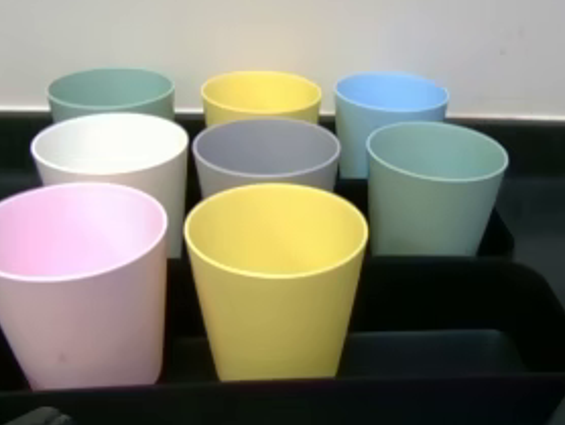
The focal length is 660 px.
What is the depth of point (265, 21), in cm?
47.7
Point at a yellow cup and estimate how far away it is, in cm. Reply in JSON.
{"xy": [277, 234], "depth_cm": 32.8}
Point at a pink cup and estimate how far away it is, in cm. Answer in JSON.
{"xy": [66, 247], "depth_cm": 30.9}
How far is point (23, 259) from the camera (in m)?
0.294
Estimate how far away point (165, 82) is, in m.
0.443
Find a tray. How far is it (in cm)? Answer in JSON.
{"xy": [466, 350], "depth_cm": 36.2}
